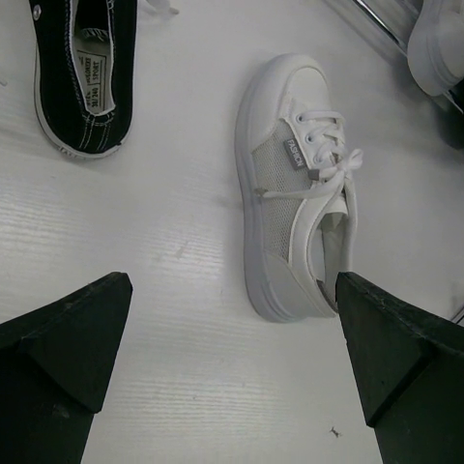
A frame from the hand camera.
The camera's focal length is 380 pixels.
> How far is the white sneaker at 276,227 from me, looking through this camera?
roughly 30.0 cm
> What would the white sneaker at 276,227 measure tip to tip?
roughly 22.6 cm
> Distance of the insole label from the lens?
roughly 24.0 cm
> Let me know the depth of the black sneaker at 60,101.
roughly 22.6 cm
